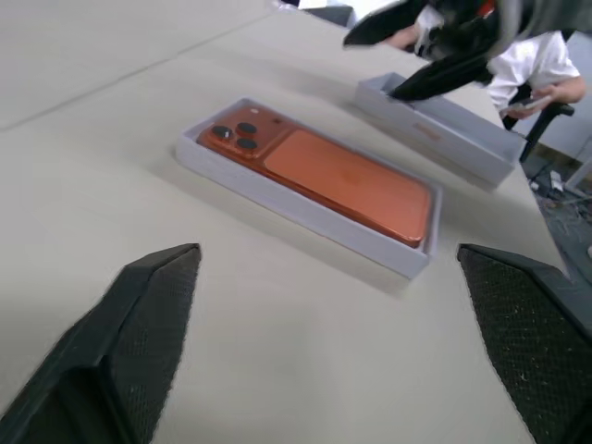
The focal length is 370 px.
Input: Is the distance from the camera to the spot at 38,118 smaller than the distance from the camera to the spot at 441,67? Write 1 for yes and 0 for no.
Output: 1
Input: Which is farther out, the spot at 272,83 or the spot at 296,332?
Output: spot at 272,83
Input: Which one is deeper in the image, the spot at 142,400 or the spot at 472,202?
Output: spot at 472,202
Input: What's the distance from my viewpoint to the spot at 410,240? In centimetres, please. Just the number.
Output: 21.1
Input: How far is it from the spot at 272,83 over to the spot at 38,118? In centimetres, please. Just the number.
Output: 21.6
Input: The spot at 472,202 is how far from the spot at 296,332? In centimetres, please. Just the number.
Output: 22.3
